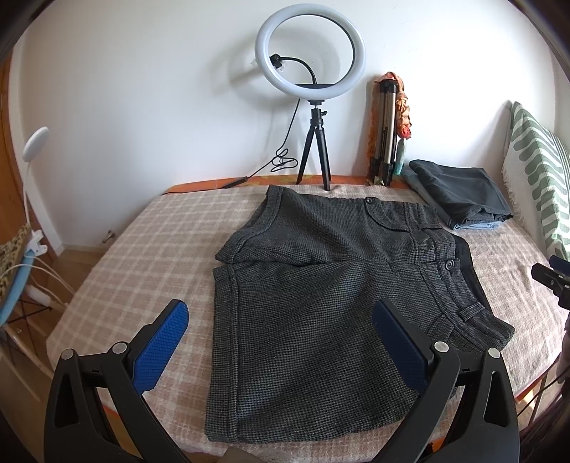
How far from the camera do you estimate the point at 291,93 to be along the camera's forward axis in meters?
0.41

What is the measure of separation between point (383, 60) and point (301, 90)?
10.83 inches

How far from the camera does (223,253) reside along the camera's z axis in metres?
0.32

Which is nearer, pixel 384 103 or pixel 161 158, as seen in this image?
pixel 384 103

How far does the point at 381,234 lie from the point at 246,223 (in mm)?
252

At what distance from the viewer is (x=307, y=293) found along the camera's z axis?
0.26 m

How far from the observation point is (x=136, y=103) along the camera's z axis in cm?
49.7

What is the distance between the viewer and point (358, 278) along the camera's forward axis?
265mm

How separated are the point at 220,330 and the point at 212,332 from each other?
13 mm

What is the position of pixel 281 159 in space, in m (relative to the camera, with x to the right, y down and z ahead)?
(0.000, -0.201, 0.550)

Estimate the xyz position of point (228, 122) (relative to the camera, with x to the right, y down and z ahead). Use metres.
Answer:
(-0.152, -0.322, 0.553)

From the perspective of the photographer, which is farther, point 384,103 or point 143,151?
point 143,151

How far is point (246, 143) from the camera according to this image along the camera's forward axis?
591 millimetres

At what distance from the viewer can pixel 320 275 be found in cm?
27.4

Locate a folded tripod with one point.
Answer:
[386,124]

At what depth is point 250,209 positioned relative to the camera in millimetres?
470

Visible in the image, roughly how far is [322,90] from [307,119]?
0.435ft

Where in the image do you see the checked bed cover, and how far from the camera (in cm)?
(149,249), 38.6 cm

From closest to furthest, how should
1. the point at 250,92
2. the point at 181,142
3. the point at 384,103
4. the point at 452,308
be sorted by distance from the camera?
the point at 452,308, the point at 384,103, the point at 250,92, the point at 181,142
